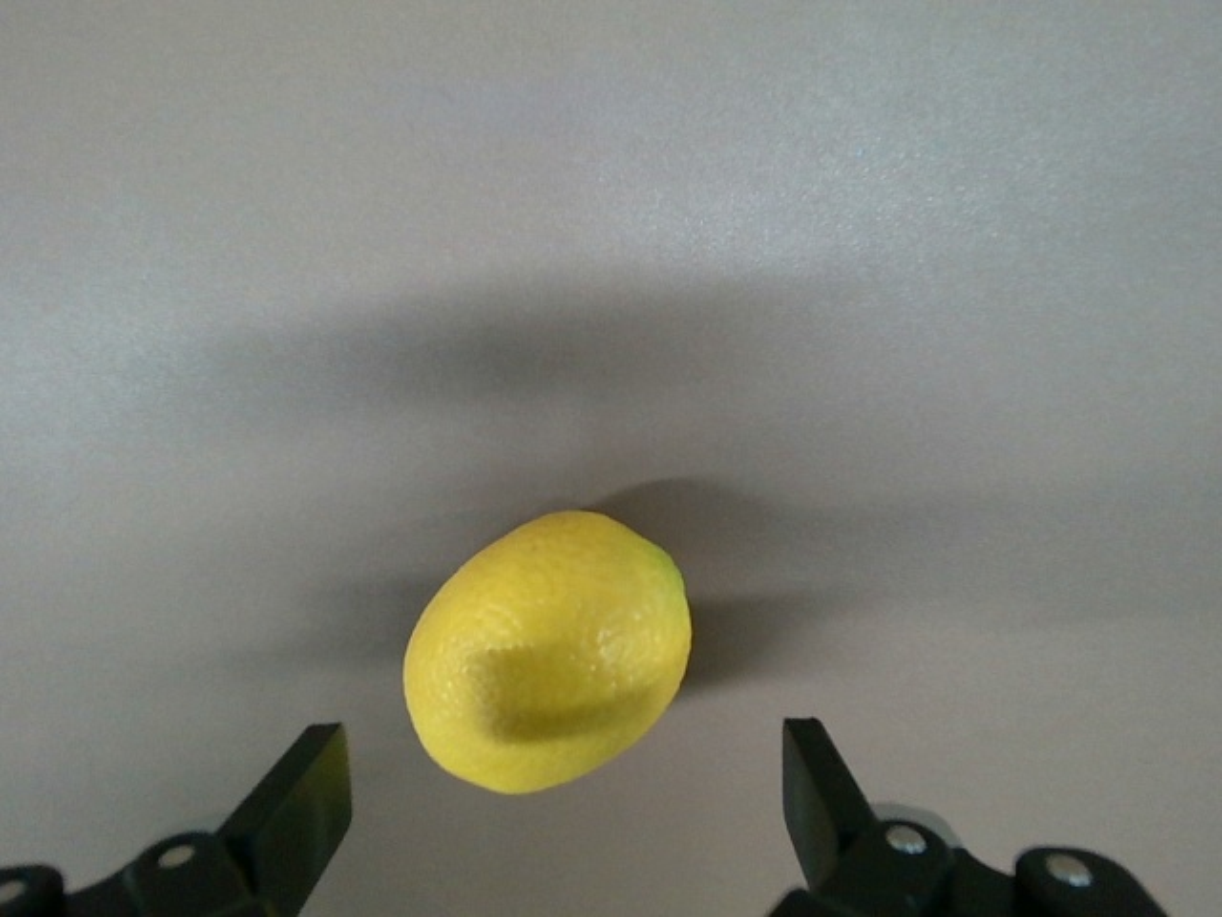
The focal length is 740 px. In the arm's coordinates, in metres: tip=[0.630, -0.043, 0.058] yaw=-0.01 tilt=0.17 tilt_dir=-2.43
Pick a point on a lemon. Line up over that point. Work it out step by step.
Lemon: at (545, 660)
Spot straight below the gripper: (571, 715)
Gap right in the picture ≈ -0.006 m
Gap up in the picture ≈ 0.013 m
Picture right, in the arm's axes = (cos(yaw), sin(yaw)) = (cos(-0.01), sin(-0.01)) = (1.000, -0.010)
Picture up, in the arm's axes = (-sin(yaw), cos(yaw)) = (0.010, 1.000)
Move = gap right × picture right + gap up × picture up = -0.006 × (1.000, -0.010) + 0.013 × (0.010, 1.000) = (-0.006, 0.013) m
Goal = tip + move = (0.630, -0.043) + (-0.006, 0.013) = (0.624, -0.030) m
Length of the move = √((-0.006)² + 0.013²) = 0.014 m
Lined up before moving (within 0.02 m)? 0.014 < 0.02, so yes
